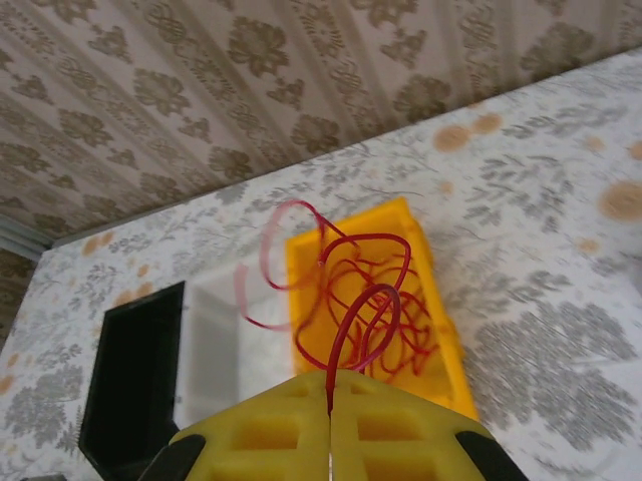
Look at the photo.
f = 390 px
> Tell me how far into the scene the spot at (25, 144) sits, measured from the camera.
55.9 cm
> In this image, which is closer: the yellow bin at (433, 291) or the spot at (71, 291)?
the yellow bin at (433, 291)
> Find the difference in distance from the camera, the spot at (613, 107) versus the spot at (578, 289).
5.8 cm
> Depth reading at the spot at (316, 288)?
37.1 cm
